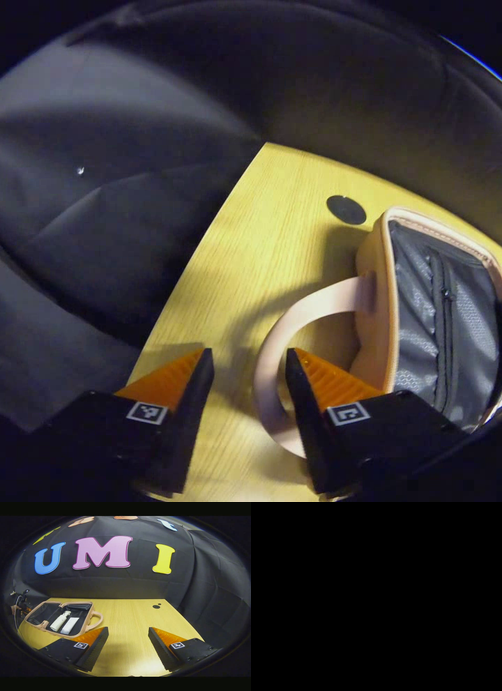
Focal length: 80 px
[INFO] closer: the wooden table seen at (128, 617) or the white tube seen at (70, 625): The white tube.
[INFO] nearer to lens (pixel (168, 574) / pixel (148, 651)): Pixel (148, 651).
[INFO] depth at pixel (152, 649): 22.2 centimeters.
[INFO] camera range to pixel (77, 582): 49.0 centimeters.
